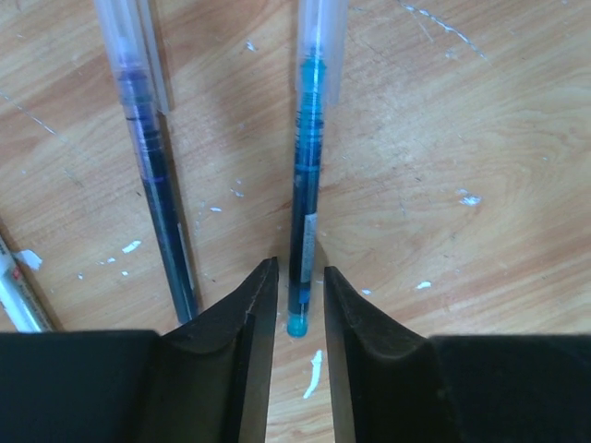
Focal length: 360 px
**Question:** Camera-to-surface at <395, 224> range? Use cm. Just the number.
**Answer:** 14.7

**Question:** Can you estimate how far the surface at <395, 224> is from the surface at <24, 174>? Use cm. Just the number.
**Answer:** 14.0

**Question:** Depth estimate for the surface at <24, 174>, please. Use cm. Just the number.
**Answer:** 12.8

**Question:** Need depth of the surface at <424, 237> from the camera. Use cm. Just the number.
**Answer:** 15.1

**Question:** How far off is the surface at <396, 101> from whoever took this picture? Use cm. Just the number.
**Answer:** 12.6

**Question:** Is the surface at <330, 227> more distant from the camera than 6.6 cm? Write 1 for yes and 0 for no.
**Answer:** 1

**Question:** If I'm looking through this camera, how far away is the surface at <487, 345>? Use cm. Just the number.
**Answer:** 3.3

